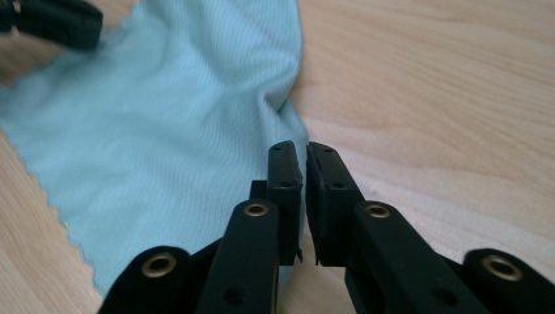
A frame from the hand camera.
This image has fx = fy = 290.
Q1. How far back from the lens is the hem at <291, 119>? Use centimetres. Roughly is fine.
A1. The hem at <291, 119> sits about 16 centimeters away.

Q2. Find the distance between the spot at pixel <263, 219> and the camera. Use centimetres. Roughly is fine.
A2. About 7 centimeters.

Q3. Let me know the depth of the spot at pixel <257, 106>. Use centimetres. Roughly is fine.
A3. That's 15 centimeters.

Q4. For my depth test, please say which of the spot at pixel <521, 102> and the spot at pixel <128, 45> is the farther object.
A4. My answer is the spot at pixel <128, 45>.

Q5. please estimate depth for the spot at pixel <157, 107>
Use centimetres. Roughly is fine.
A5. The spot at pixel <157, 107> sits about 17 centimeters away.

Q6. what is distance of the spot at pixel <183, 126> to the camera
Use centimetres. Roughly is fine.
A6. About 16 centimeters.

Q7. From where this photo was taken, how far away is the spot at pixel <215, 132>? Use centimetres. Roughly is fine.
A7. 16 centimeters from the camera.

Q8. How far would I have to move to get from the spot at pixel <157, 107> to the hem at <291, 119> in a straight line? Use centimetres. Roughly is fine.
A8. Around 8 centimeters, point to point.

